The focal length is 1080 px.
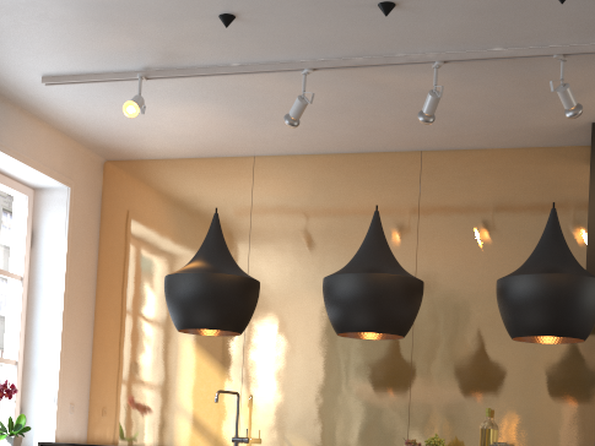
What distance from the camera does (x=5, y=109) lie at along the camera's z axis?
617 cm

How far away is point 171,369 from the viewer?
22.8 feet

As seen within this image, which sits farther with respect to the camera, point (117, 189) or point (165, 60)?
point (117, 189)

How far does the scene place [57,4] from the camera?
4823mm

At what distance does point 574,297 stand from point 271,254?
3092 millimetres

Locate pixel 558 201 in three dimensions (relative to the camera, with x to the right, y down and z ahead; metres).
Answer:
(1.53, -0.11, 6.54)

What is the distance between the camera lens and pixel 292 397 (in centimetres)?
671

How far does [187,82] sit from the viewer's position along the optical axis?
5760 mm

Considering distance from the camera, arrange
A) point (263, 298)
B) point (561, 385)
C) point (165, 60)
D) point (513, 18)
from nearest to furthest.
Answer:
1. point (513, 18)
2. point (165, 60)
3. point (561, 385)
4. point (263, 298)

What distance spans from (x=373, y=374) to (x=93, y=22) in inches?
109

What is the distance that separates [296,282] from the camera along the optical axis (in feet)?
22.5

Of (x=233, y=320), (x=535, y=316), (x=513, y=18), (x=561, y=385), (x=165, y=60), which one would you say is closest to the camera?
(x=535, y=316)

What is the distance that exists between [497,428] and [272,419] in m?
1.38

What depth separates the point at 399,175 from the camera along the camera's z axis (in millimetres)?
6825

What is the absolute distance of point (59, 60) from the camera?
5.51 meters

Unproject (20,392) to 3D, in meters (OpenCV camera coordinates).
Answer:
(-1.74, 1.05, 6.65)

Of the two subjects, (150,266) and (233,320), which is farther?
(150,266)

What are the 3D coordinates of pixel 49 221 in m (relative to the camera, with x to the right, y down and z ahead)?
(-1.56, -0.01, 6.87)

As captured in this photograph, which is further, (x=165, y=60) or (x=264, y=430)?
(x=264, y=430)

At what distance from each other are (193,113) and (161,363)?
1.70 metres

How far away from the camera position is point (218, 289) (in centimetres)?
445

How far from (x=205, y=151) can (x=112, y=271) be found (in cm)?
101

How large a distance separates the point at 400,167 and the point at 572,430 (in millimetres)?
1899
